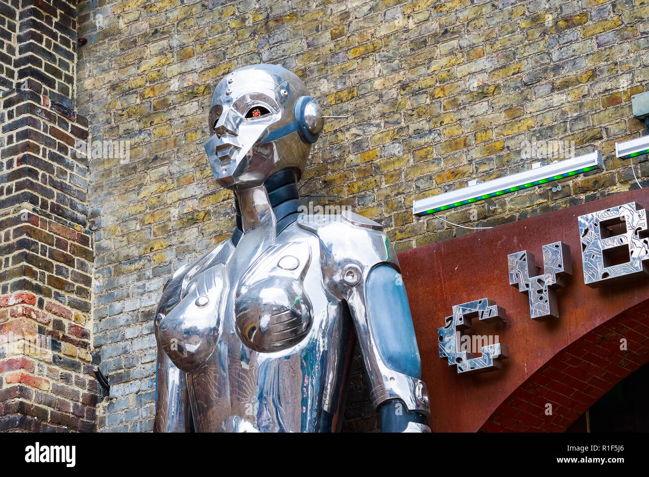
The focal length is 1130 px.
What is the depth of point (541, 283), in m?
5.12
